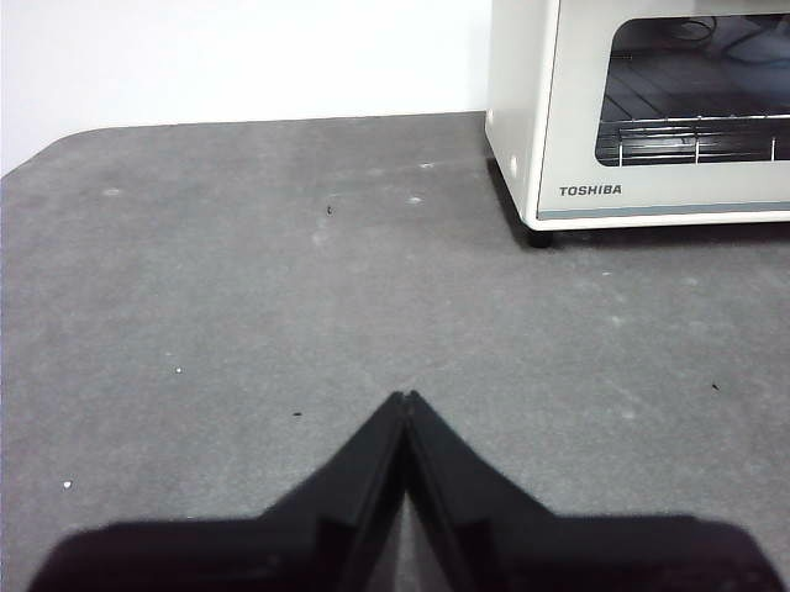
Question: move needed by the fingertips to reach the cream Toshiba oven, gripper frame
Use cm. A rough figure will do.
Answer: Roughly 16 cm to the right, 4 cm up and 27 cm forward.

